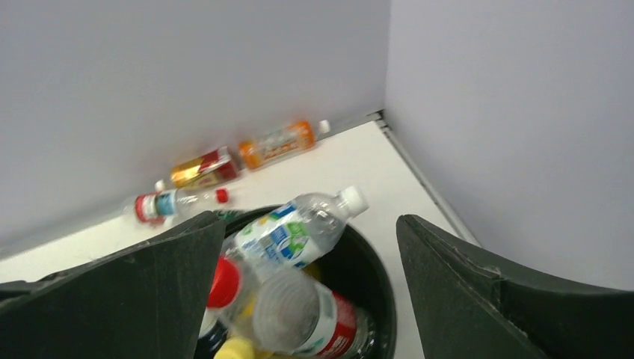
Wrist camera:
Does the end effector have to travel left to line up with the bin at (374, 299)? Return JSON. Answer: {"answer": false}
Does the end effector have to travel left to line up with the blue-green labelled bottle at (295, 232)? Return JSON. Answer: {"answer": true}
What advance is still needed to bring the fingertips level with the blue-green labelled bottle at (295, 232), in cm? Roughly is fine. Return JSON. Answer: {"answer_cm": 8}
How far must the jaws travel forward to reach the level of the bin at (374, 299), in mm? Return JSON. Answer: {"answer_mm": 40}
